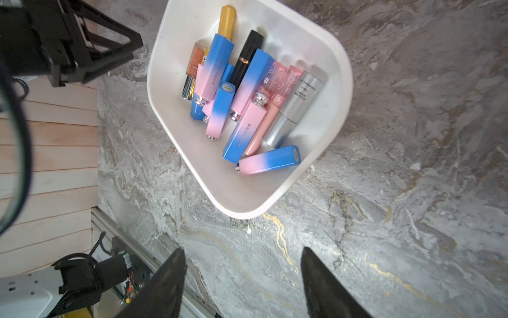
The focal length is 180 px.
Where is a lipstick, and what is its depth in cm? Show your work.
Pixel: (251, 119)
Edges: (228, 160), (264, 95)
Size in the image = √((264 − 228)² + (160 − 95)²) = 74 px
Physical size ≈ 8.2 cm
Depth = focal length × physical size / size in the image = 180 × 8.2 / 74 = 19.9 cm
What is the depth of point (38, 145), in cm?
51.5
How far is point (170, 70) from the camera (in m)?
0.268
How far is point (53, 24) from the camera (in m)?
0.164
